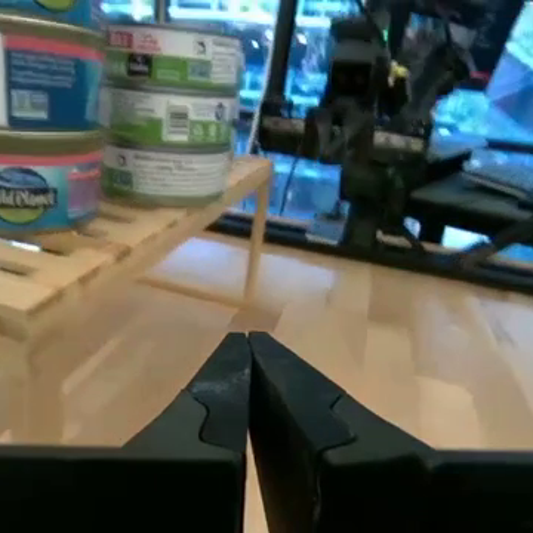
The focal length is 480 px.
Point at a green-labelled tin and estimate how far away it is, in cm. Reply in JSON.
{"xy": [154, 117], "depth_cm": 25.1}
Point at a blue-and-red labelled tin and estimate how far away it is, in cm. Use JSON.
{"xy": [2, 71], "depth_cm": 18.0}
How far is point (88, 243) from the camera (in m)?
0.21
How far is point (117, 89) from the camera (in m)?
0.25
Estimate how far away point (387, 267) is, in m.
0.70
